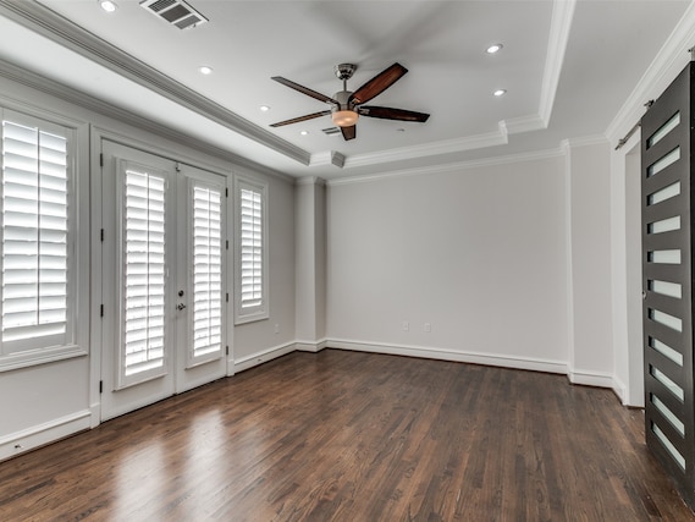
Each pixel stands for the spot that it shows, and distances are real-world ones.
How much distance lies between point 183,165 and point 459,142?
3.27 metres

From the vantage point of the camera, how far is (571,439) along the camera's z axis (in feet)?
9.44

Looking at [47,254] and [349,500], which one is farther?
[47,254]

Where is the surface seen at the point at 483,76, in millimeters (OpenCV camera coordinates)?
(1116, -1526, 3003)

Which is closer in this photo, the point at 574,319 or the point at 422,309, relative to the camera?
the point at 574,319

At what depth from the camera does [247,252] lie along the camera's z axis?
480 cm

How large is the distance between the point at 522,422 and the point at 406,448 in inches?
46.3

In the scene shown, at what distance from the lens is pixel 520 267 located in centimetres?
476

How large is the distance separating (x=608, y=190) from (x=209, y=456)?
15.5ft

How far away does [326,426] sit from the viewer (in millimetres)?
3065

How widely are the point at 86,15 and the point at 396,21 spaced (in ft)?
6.29

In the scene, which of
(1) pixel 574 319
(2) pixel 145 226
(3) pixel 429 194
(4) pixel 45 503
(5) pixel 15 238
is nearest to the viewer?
(4) pixel 45 503

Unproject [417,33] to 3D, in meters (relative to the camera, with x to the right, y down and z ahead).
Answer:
(0.46, -1.52, 2.42)

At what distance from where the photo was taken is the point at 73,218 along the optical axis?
9.17 feet

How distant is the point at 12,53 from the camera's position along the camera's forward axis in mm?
2264

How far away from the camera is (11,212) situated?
242cm

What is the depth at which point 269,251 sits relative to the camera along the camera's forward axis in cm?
525

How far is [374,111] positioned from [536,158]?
9.29 feet

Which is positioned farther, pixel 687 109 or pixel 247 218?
pixel 247 218

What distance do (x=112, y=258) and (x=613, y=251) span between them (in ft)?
16.5

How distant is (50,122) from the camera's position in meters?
2.67

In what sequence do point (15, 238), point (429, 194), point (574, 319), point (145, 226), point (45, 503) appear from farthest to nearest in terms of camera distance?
point (429, 194)
point (574, 319)
point (145, 226)
point (15, 238)
point (45, 503)

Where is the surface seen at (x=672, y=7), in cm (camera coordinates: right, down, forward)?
(180, -140, 206)
